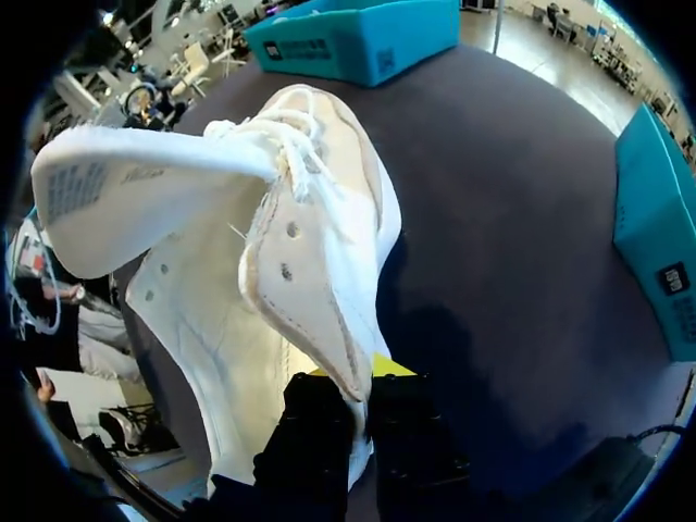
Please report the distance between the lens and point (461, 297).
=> 18.7 cm
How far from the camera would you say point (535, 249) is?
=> 18.2 cm
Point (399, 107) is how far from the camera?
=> 25.6 cm
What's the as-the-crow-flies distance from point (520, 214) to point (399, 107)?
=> 21.0 cm
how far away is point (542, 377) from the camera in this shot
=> 15.0 cm
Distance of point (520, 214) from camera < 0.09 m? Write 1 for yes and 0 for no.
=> 0
